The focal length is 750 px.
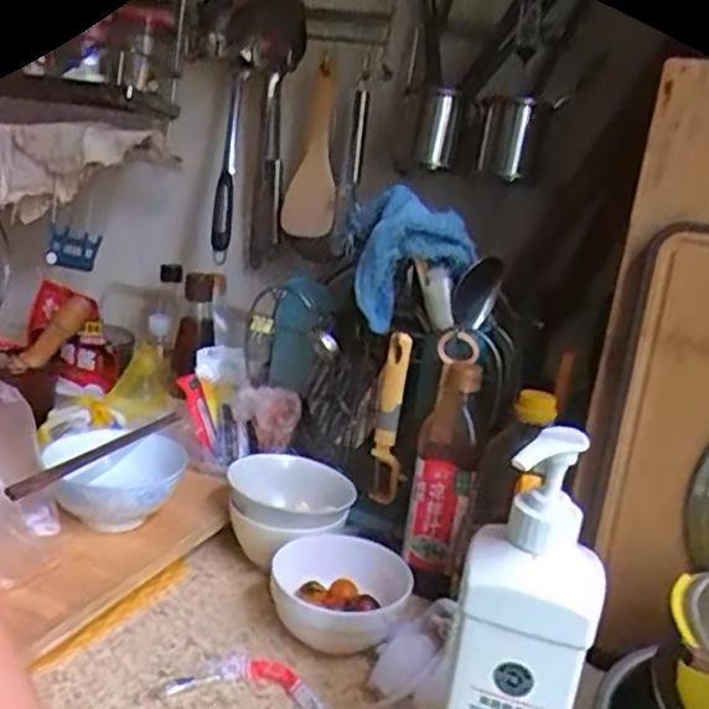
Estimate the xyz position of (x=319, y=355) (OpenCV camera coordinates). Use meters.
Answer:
(-0.039, 0.001, 0.838)

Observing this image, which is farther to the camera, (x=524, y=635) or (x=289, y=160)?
(x=289, y=160)

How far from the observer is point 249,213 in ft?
3.399

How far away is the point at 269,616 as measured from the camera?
27.93 inches

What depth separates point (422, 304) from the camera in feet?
2.502

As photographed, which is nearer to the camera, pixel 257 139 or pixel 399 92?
pixel 399 92

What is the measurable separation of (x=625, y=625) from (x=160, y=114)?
2.838 ft

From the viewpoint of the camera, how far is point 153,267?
1.098 m

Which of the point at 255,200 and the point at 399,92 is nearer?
the point at 399,92

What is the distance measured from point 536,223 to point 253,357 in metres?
0.372

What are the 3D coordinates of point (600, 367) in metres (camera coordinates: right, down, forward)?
(0.212, 0.011, 0.650)

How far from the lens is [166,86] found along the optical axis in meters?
1.046

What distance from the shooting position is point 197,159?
1061 millimetres

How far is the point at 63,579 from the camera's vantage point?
2.164 ft

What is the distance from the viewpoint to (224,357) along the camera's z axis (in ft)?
3.102

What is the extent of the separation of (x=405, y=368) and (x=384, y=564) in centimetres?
19.6

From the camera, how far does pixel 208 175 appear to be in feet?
3.492

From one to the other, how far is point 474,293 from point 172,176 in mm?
529

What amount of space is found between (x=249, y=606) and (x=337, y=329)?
0.298 meters

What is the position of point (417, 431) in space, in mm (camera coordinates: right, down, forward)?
(65, 81, 787)

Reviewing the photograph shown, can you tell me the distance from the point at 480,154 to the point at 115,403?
1.653 feet

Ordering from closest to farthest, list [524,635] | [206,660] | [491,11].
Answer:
[524,635] < [206,660] < [491,11]

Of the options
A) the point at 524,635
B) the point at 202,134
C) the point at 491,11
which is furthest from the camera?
the point at 202,134
